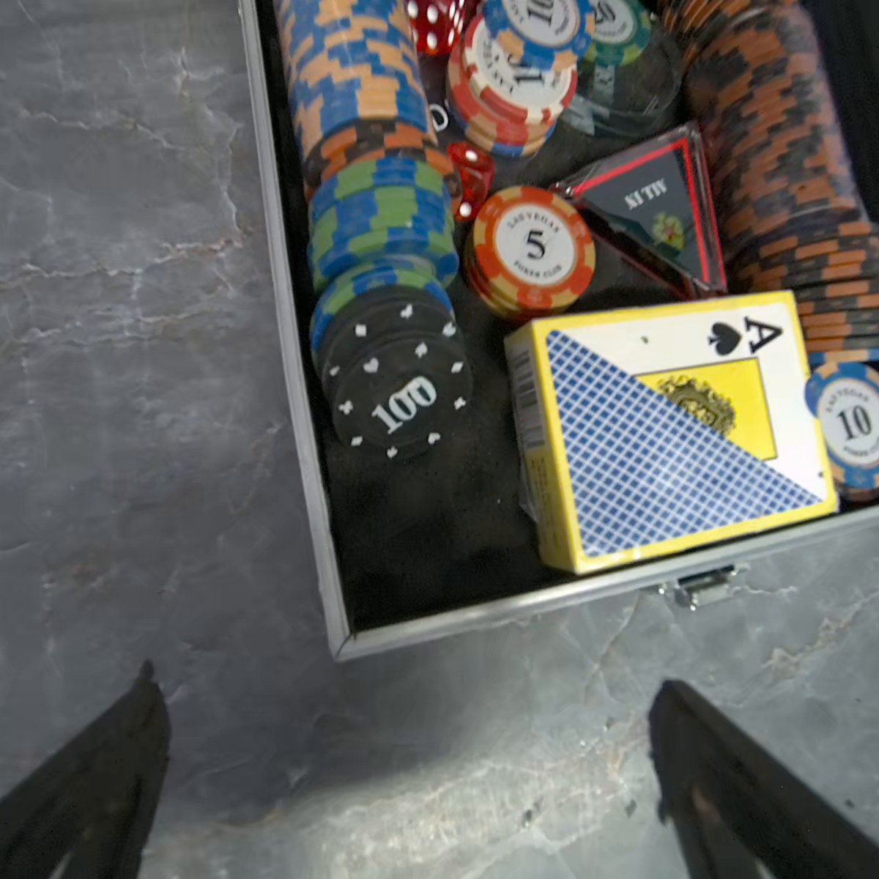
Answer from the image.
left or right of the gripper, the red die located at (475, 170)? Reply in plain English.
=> The red die located at (475, 170)? right.
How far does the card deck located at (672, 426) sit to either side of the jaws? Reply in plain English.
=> 7.7 centimeters right, approximately.
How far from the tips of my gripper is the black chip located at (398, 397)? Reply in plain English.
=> Roughly 6.7 centimeters.
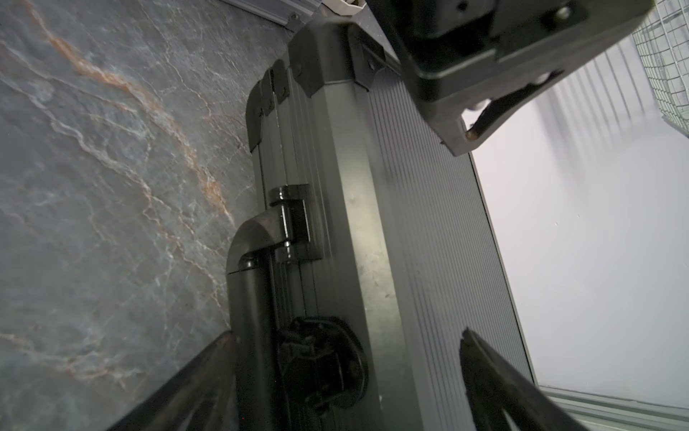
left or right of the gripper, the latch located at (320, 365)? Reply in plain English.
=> The latch located at (320, 365)? left.
